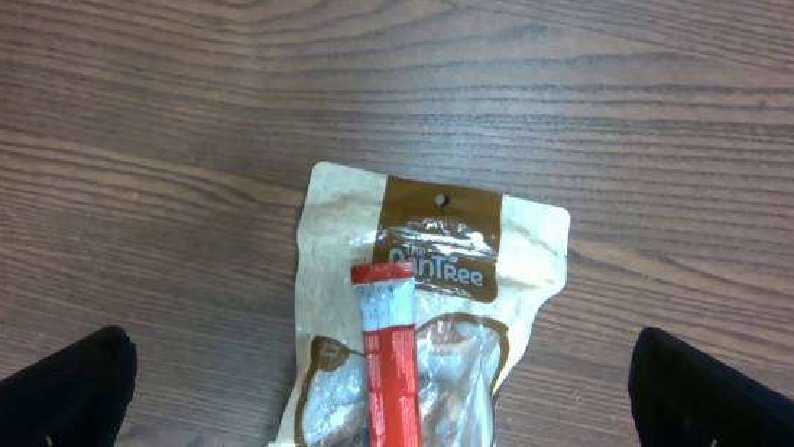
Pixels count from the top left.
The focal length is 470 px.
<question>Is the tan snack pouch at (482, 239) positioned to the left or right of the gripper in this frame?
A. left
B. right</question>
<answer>B</answer>
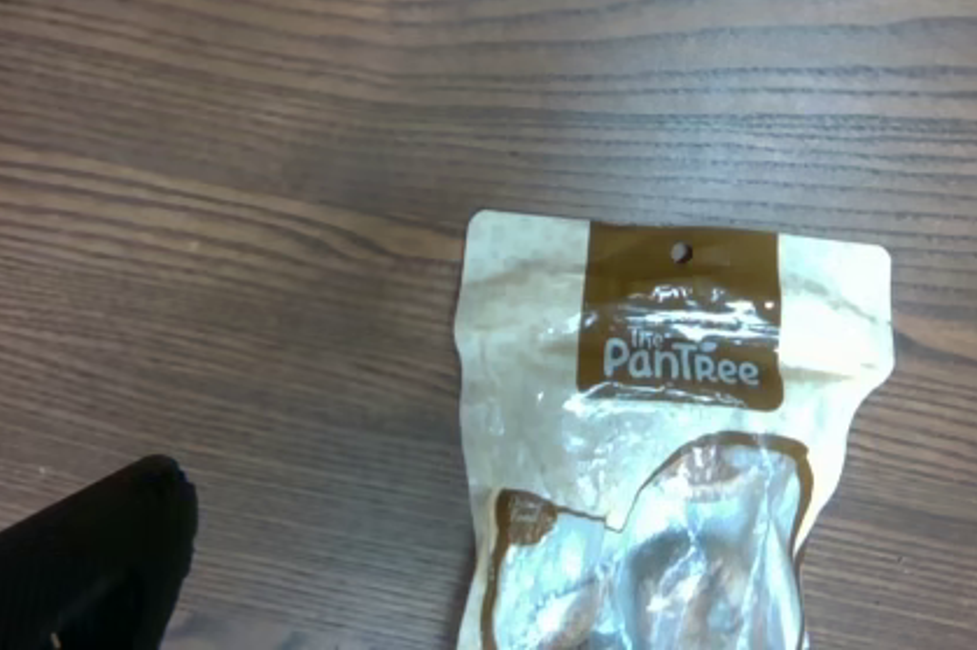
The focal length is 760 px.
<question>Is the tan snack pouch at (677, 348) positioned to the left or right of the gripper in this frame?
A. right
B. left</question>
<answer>A</answer>
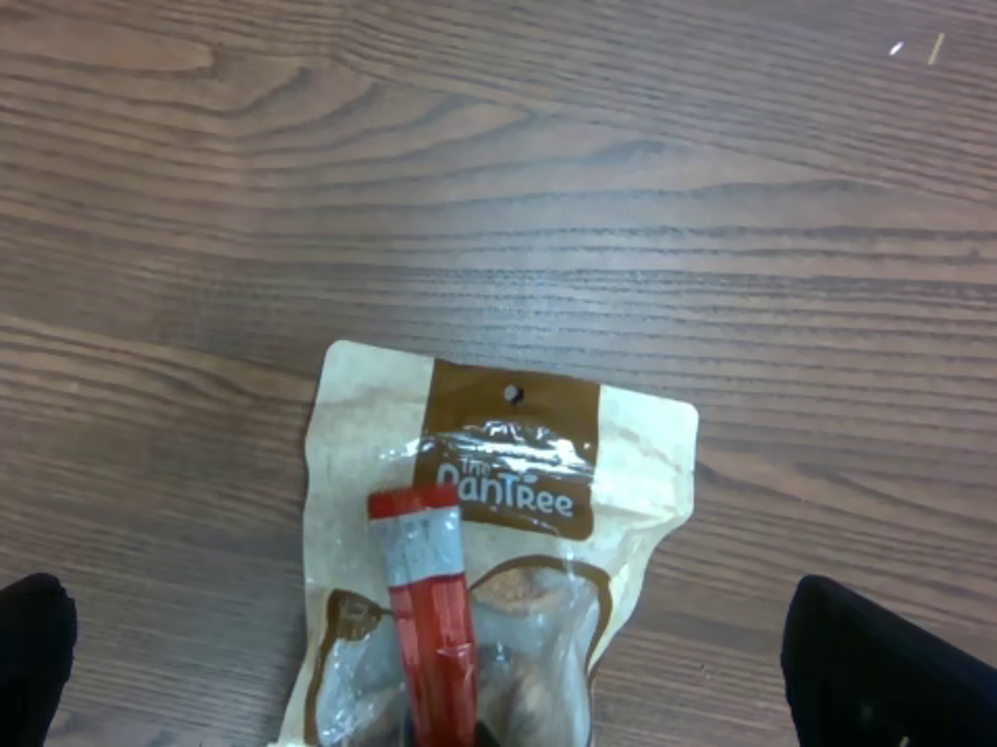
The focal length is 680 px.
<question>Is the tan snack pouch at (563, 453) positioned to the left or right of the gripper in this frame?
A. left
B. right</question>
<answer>B</answer>
